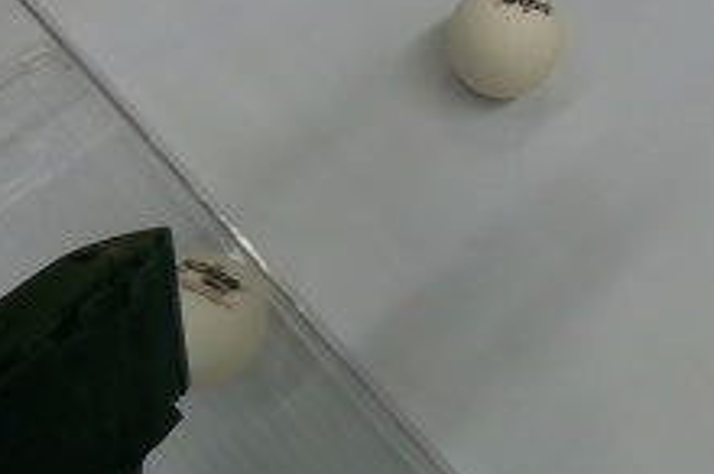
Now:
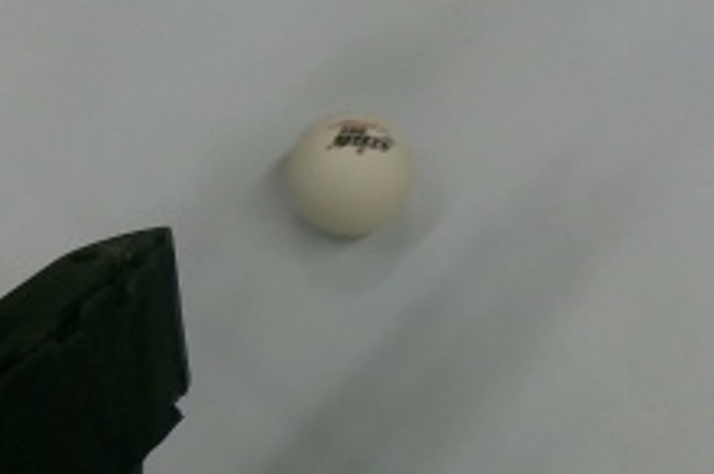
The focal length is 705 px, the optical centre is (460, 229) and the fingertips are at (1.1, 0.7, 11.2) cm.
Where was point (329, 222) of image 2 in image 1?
[481, 81]
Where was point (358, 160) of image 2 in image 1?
[522, 20]
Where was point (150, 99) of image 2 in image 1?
out of view
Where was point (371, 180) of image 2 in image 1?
[528, 43]
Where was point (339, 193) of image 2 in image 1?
[496, 51]
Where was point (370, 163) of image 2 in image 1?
[531, 25]
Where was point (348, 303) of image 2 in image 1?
[487, 163]
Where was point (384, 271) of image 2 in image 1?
[522, 140]
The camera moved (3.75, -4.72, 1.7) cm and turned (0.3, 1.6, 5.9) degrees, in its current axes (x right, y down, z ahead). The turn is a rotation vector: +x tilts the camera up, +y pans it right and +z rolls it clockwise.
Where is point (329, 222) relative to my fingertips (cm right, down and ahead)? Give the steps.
In image 1: (481, 81)
Lens distortion: small
Without the rotation = (481, 81) rotated by (-0.3, -1.6, -5.9) degrees = (446, 85)
Parallax in y = 85 - 222 = -137 px
Pixels from centre = 85 - 229 = -144 px
Depth = (focal length · move down - pixels from centre · move ahead) / parallax = (705 · (-4.72) - (-144) · 1.7) / (-137) = (-3327.6 - (-244.8)) / (-137) = -3082.8 / (-137) = 22.5 cm
Right of the camera = (x - centre x) · depth / focal length = (329 - 460) · 22.5 / 705 = -4.2 cm
Down from the camera = (y - centre y) · depth / focal length = (222 - 229) · 22.5 / 705 = -0.2 cm
Offset = (right, down, depth) - fingertips = (-4.2, -0.2, 22.5) - (1.1, 0.7, 11.2) = (-5.3, -0.9, 11.3) cm
Between the fingers? no
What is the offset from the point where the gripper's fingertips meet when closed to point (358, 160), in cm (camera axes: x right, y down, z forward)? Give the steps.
In image 1: (522, 20)
Lens distortion: small
Without the rotation = (522, 20) rotated by (-0.3, -1.6, -5.9) degrees = (481, 20)
Parallax in y = 20 - 160 = -140 px
Pixels from centre = 20 - 229 = -209 px
Depth = (focal length · move down - pixels from centre · move ahead) / parallax = (705 · (-4.72) - (-209) · 1.7) / (-140) = (-3327.6 - (-355.3)) / (-140) = -2972.3 / (-140) = 21.2 cm
Right of the camera = (x - centre x) · depth / focal length = (358 - 460) · 21.2 / 705 = -3.1 cm
Down from the camera = (y - centre y) · depth / focal length = (160 - 229) · 21.2 / 705 = -2.1 cm
Offset = (right, down, depth) - fingertips = (-3.1, -2.1, 21.2) - (1.1, 0.7, 11.2) = (-4.2, -2.8, 10.0) cm
Between the fingers? no
